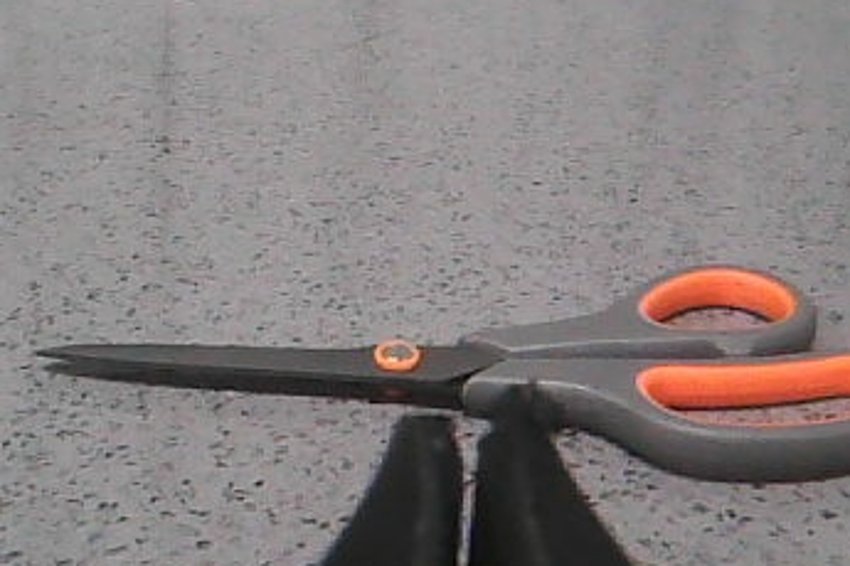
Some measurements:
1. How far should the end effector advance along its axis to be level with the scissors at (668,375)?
14.4 cm
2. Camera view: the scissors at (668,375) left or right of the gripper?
right
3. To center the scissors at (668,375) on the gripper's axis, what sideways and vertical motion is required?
right by 4.7 cm and down by 7.2 cm
